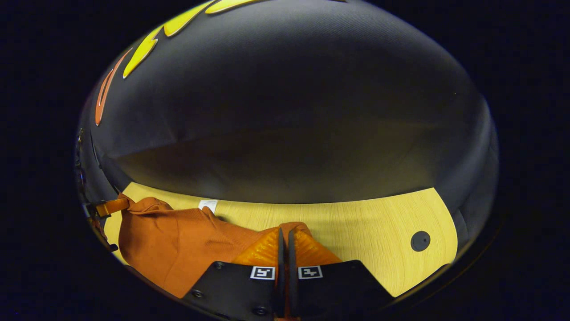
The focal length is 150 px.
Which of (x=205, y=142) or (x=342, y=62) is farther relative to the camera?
(x=205, y=142)

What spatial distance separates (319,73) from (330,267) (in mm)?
157

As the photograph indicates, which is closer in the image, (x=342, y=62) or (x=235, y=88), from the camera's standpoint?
(x=342, y=62)

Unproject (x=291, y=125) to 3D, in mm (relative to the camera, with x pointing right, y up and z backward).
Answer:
(6, 42, -132)

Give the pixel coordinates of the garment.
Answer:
(169,249)

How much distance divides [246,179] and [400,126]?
0.220m

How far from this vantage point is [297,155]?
16.2cm

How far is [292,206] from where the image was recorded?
0.268 m

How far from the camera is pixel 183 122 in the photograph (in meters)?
0.128

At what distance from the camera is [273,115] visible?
0.409 feet

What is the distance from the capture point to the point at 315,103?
0.114 m

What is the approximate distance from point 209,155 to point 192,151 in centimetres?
2.8

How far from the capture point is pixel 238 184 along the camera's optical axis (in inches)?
8.53

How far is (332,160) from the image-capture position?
166mm

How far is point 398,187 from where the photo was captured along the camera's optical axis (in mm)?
219

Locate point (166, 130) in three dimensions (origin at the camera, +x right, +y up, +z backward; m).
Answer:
(-0.159, 0.050, -0.135)

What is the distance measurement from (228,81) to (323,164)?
0.147m

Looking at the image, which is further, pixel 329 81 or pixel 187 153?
pixel 187 153
